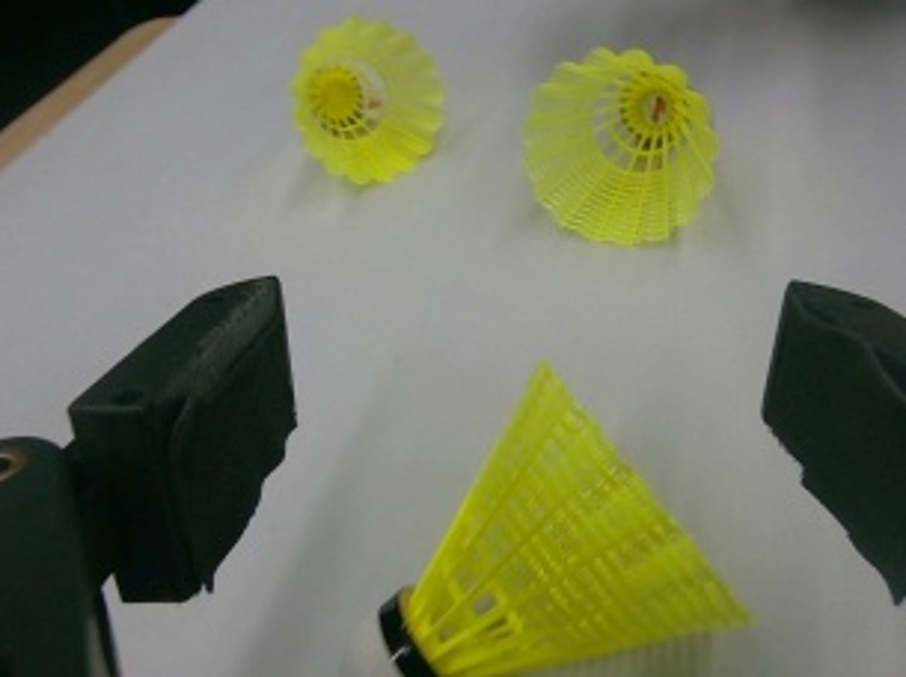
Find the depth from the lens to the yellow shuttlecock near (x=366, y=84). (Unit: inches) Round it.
11 in.

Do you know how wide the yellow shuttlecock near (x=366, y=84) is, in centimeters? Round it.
6 cm.

